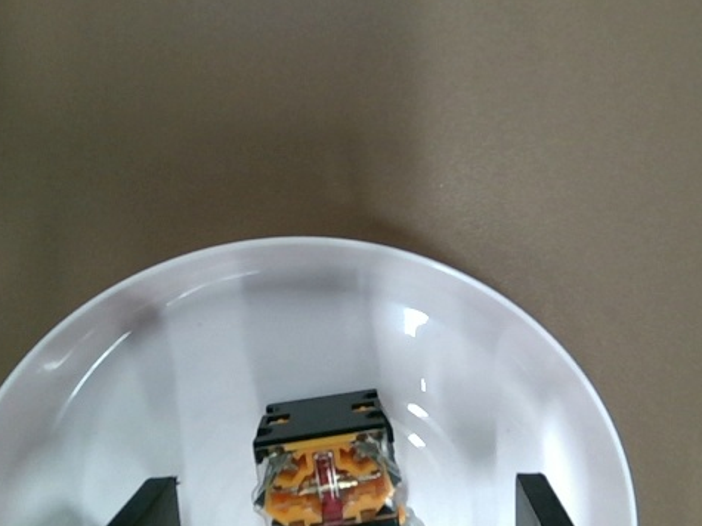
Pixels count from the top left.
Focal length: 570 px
**Question:** Work out how far the white plate at <102, 365> is from the orange switch at <333, 504>. Measure in cm. Reply in plain English.
**Answer:** It's about 7.2cm.

**Question:** Estimate, in the real 3D scene, the distance from the spot at pixel <319, 472> to the spot at pixel <56, 520>. Measure in cm. Reply in plain English.
**Answer:** That's roughly 8.2cm.

**Question:** Compare the depth of the spot at pixel <201, 228> and the orange switch at <333, 504>; which is closer to the camera? Reply in plain English.
**Answer:** That's the orange switch at <333, 504>.

**Question:** distance from the spot at pixel <356, 37> to the spot at pixel <201, 228> (cm)? Reply in plain English.
**Answer:** Around 6.7cm, point to point.

**Question:** How far is the white plate at <102, 365> from where the picture was taken (cm)? Reply in plain English.
**Answer:** I'd say 15.6cm.

**Question:** How much farther away does the spot at pixel <56, 520> sit than the spot at pixel <319, 472> (cm)? Reply in plain English.
**Answer:** Around 2.5cm, I think.

**Question:** In the actual world, the spot at pixel <479, 67> is how far from the spot at pixel <460, 2> (cm)? Reply in plain English.
**Answer:** 1.8cm or so.

